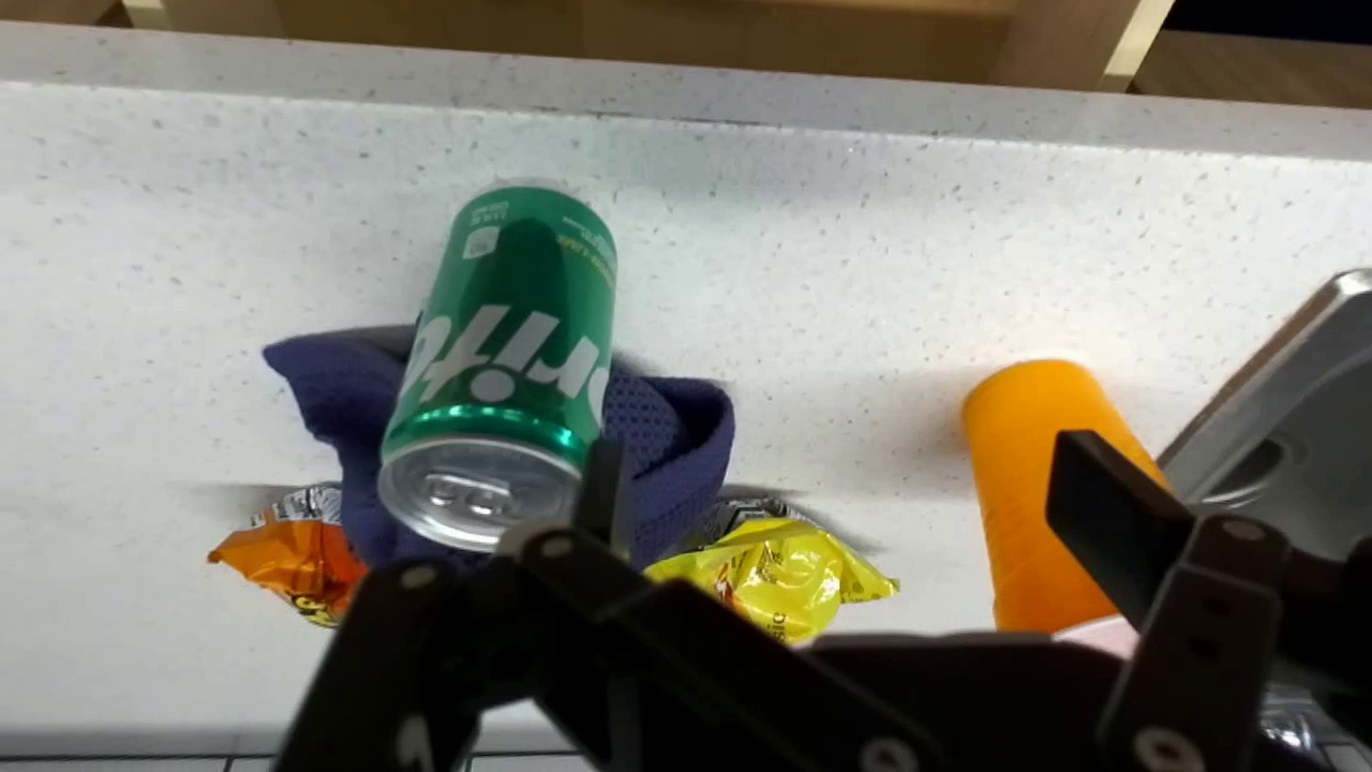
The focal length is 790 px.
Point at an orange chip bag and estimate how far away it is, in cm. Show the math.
Pixel: (287, 553)
Opposite edges: (272, 591), (334, 486)
Span in pixels = sqrt((334 - 272)**2 + (591 - 486)**2) = 122 px
Actual span ~ 5.6 cm
Distance from the camera = focal length * actual span / span in pixels = 790 * 5.6 / 122 = 36.3 cm
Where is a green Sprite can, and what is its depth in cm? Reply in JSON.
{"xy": [493, 430], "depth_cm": 19.1}
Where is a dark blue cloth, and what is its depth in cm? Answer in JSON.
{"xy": [669, 414], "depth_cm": 31.4}
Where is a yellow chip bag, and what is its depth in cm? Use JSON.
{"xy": [778, 569], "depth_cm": 41.9}
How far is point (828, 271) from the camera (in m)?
0.290
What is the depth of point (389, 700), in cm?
8.6
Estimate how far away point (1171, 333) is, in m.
0.323
